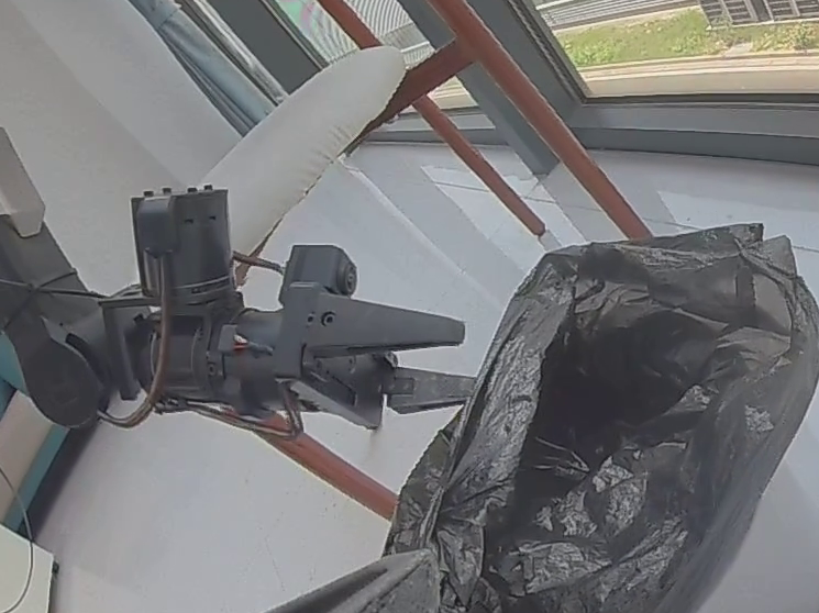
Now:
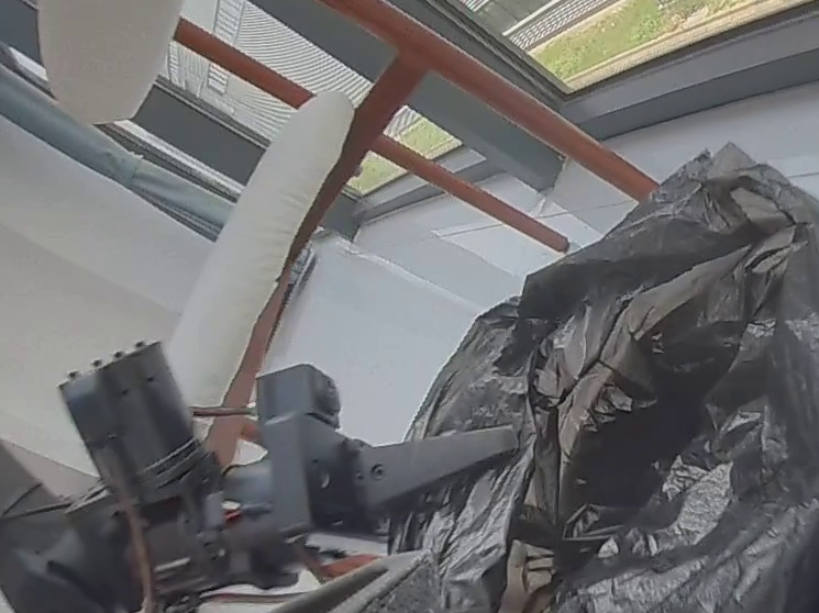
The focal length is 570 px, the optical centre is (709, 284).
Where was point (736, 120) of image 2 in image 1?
[717, 174]
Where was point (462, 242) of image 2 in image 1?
[452, 194]
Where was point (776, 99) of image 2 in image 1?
[759, 167]
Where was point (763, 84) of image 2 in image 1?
[752, 150]
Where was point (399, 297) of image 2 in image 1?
[377, 221]
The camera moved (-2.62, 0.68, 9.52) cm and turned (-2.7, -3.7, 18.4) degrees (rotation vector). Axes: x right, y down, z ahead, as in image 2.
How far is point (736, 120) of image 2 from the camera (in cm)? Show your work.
Same point in image 1: (717, 174)
Lens distortion: small
Without the rotation = (717, 174) rotated by (2.7, 3.7, -18.4) degrees = (714, 143)
Shift in y = 143 - 120 = 23 px
Pixels from centre = 143 - 284 = -141 px
Depth = (focal length * move down - pixels from centre * move ahead) / shift = (570 * 0.68 - (-141) * 9.52) / 23 = (387.6 - (-1342.32)) / 23 = 1729.92 / 23 = 75.2 cm
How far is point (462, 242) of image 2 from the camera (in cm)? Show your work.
Same point in image 1: (452, 194)
Lens distortion: too large to triangulate
Estimated depth ~ 118.7 cm
